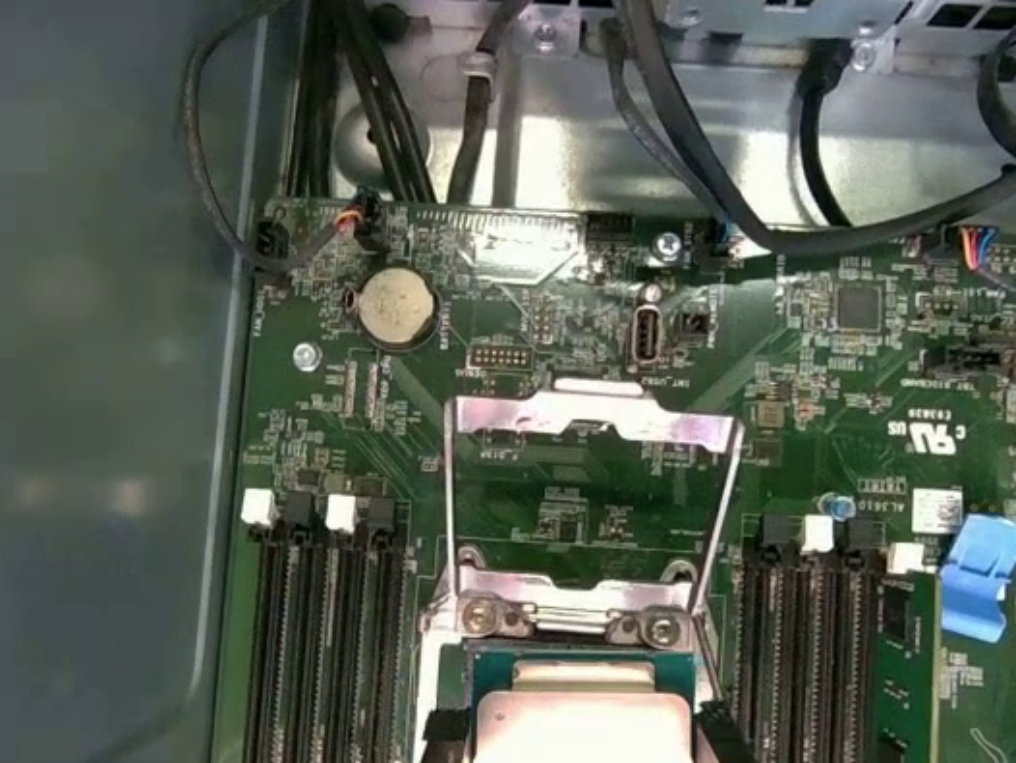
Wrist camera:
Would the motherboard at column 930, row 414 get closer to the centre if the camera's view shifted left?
no
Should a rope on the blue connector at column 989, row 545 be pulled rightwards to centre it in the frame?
no
